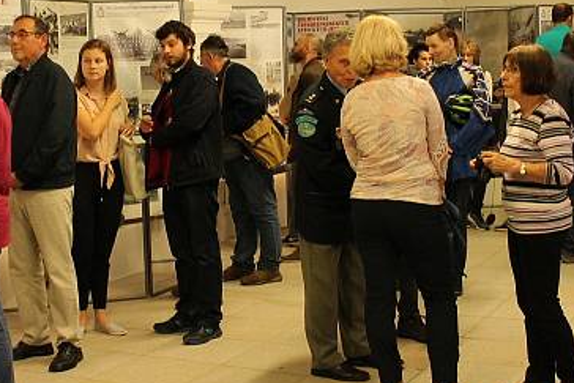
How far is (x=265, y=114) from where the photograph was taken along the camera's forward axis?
6827 mm

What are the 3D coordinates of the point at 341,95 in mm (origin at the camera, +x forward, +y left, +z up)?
(4575, -234, 417)

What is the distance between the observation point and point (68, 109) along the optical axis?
4893 mm

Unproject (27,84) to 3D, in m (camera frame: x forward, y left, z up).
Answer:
(4.84, 1.20, 0.50)

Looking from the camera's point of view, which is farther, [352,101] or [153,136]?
[153,136]

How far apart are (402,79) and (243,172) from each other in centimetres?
296

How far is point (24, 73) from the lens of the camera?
4.96 meters

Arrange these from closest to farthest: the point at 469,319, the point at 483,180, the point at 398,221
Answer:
the point at 398,221 → the point at 469,319 → the point at 483,180

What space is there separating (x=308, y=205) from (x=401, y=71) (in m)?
0.76

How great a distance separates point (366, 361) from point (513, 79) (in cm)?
155

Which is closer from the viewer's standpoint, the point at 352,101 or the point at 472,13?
the point at 352,101

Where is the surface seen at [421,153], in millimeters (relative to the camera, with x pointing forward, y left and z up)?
(4090, -516, 147)

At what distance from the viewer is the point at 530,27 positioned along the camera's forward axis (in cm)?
1025

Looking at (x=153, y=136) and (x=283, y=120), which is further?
(x=283, y=120)

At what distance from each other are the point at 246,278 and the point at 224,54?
151 centimetres

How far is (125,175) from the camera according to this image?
5.94 metres

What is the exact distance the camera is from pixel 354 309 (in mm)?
4865

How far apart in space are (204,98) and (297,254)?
2.77 meters

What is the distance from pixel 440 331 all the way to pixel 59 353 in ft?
6.37

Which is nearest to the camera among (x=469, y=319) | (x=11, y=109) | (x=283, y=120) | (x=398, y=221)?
(x=398, y=221)

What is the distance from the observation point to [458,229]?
6.06m

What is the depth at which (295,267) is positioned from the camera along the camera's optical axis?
7.53 metres

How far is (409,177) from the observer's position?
13.3 ft
